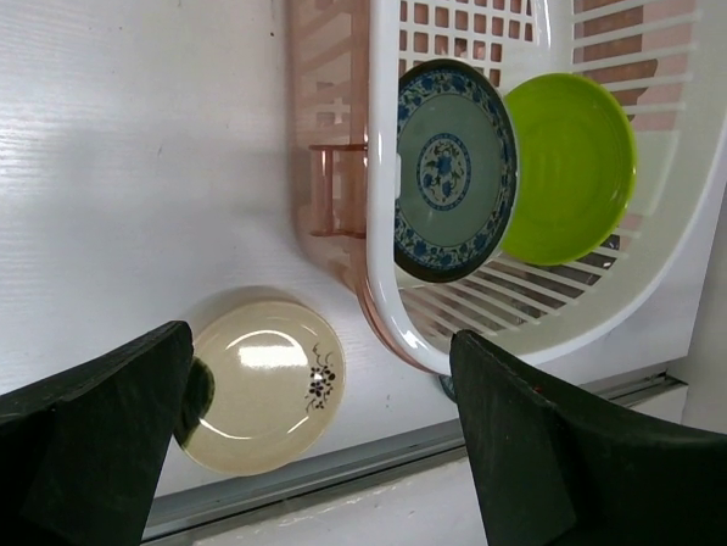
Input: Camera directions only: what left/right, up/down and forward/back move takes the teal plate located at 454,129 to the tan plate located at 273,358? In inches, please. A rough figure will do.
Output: 5 left, 6 down, 4 forward
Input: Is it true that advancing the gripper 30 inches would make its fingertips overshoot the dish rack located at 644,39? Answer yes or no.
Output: yes
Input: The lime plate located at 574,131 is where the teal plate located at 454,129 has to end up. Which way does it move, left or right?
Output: right
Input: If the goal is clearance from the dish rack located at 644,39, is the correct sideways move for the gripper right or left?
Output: left
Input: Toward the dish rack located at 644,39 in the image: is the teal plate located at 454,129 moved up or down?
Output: up
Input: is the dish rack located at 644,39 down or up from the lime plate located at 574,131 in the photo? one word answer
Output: up
